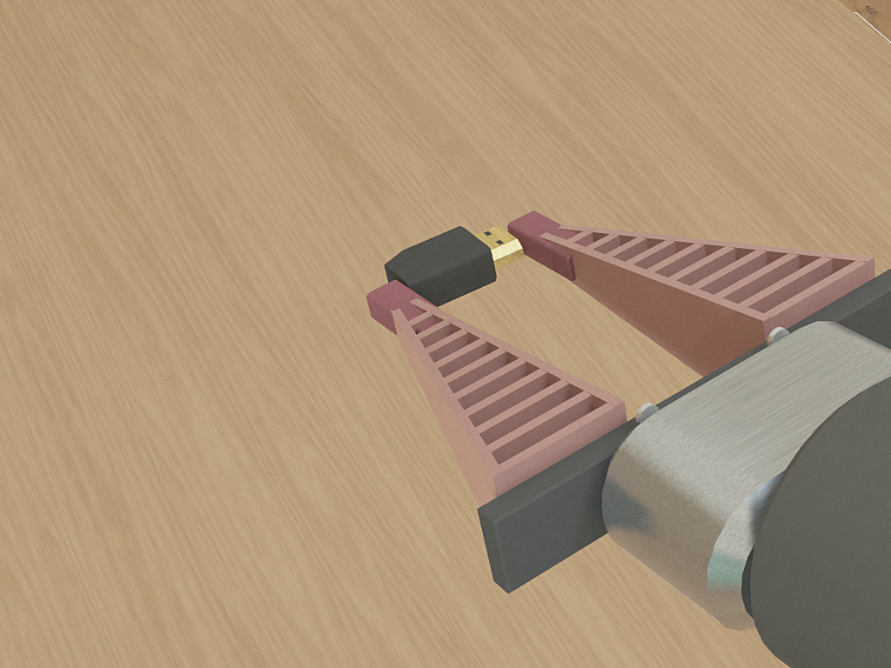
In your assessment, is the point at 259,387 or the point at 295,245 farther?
the point at 295,245

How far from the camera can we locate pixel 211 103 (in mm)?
930

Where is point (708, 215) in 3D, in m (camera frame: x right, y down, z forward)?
(0.146, -0.066, 0.837)

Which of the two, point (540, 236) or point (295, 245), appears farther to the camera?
point (295, 245)

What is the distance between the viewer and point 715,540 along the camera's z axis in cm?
26.0

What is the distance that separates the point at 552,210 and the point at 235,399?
0.21 meters

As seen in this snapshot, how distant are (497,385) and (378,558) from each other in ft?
1.36

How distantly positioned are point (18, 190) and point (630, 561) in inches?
17.12

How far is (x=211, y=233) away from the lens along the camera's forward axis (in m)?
0.86

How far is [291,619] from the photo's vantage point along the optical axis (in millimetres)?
701

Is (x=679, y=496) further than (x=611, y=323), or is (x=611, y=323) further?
(x=611, y=323)

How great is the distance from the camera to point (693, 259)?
34.4 cm

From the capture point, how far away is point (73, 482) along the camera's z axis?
76.0cm

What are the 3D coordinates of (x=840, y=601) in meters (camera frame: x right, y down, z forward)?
(0.063, 0.043, 0.240)

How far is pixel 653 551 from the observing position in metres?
0.27

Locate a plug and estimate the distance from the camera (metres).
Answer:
(453, 263), 0.367 metres

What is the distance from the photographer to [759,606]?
25.8 centimetres

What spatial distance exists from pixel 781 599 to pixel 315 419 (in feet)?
1.75
